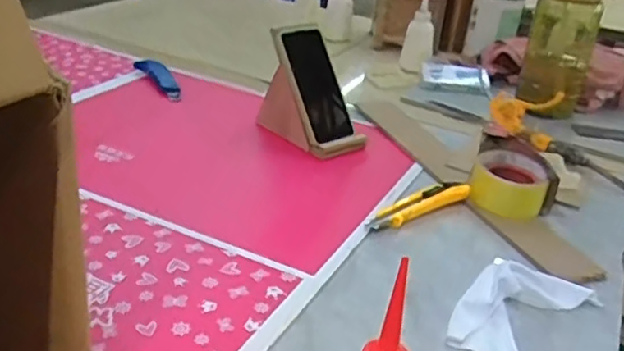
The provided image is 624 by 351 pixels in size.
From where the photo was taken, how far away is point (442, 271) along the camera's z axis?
2.181 feet

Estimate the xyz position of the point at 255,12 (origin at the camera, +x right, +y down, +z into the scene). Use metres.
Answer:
(-0.127, -0.369, 1.419)

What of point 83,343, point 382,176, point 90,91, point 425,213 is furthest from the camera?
point 90,91

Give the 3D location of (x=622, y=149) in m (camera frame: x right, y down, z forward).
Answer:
(0.503, -0.042, 1.014)

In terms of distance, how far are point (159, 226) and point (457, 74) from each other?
698 mm

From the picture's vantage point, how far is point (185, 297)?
577 millimetres

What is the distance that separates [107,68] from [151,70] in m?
0.10

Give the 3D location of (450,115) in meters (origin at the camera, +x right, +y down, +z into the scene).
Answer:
(0.239, -0.104, 1.083)

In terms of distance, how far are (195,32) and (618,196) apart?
35.00 inches

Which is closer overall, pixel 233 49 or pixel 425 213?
pixel 425 213

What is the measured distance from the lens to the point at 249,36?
1.32 m

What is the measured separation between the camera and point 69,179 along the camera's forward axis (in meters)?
0.37

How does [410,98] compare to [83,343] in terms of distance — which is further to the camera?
[410,98]

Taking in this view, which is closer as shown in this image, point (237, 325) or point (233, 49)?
point (237, 325)

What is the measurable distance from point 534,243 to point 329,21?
0.87 meters

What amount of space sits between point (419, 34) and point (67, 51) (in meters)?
0.69

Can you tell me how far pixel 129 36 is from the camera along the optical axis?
1322 mm

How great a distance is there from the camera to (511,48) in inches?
48.97

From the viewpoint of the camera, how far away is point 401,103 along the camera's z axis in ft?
3.60

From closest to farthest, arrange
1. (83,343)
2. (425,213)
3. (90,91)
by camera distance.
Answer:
(83,343) → (425,213) → (90,91)

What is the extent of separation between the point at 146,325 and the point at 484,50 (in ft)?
3.33

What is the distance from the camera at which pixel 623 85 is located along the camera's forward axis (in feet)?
3.81

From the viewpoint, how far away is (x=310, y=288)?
61.2cm
